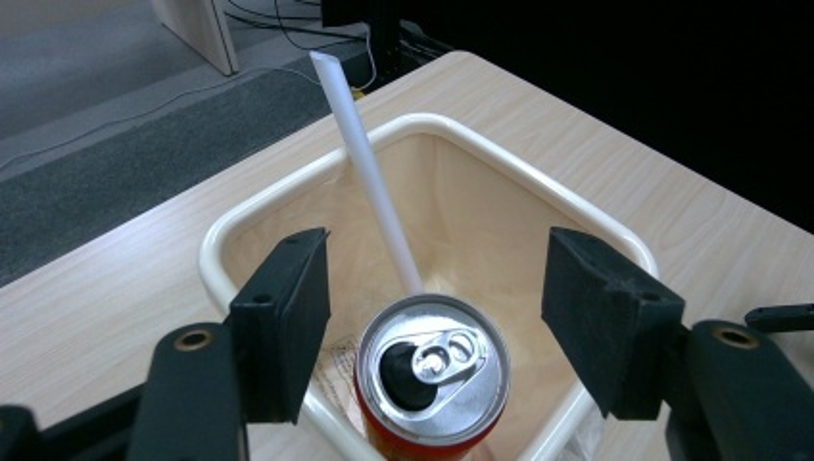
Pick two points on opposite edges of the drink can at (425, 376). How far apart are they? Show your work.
Physical size ≈ 5.2 cm
Endpoints: (354, 379), (507, 374)
Size in the image = sqrt((507 - 354)^2 + (379 - 374)^2) = 153 px
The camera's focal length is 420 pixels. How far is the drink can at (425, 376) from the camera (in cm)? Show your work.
Distance from the camera = focal length * physical size / size in the image = 420 * 5.2 / 153 = 14.3 cm
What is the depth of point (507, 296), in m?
0.28
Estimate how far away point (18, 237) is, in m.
1.06
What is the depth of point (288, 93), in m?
1.48
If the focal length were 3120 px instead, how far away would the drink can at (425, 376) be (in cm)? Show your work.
Distance from the camera = focal length * physical size / size in the image = 3120 * 5.2 / 153 = 106.0 cm
